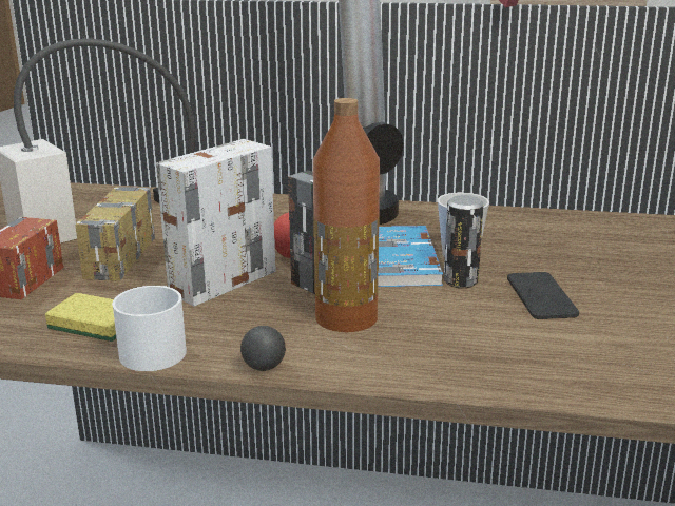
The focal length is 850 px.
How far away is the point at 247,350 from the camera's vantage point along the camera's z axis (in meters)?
1.044

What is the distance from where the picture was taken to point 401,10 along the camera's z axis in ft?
5.464

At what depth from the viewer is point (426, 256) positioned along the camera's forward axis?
4.421 ft

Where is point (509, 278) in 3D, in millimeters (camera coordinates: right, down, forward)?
(264, 40, 1299)

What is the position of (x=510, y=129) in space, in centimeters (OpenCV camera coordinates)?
(35.2, -25.2, 172.0)

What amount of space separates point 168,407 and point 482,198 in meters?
1.128

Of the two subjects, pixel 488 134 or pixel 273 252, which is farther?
pixel 488 134

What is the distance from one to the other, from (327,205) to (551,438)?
1.146 meters

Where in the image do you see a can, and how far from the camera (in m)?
[463,240], 1.250 m

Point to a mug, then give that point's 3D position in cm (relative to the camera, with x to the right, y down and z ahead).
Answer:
(150,332), at (-23.2, 9.9, 105.1)

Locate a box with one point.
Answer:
[27,255]

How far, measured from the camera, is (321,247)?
3.702 feet

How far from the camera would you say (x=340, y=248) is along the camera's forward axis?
111.2 cm

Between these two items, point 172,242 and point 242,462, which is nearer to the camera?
point 172,242

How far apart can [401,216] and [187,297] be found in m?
0.487

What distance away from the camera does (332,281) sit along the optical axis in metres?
1.136

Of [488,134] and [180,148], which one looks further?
[180,148]

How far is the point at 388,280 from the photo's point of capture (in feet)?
4.235

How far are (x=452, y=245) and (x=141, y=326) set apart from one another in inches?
18.77

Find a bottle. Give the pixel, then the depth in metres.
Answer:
[346, 224], 1.098 metres

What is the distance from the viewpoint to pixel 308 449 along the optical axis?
6.979ft
